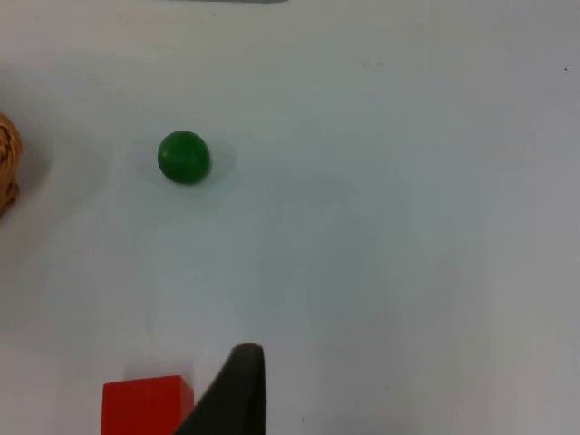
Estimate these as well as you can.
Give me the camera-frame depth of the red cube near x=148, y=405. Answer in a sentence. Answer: The distance between the lens and the red cube near x=148, y=405 is 34.5 cm.
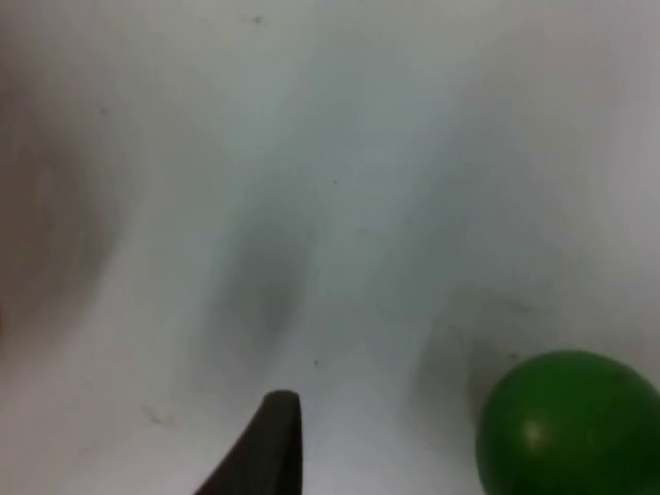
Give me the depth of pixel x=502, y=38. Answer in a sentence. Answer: The distance between the lens and pixel x=502, y=38 is 18.0 cm.
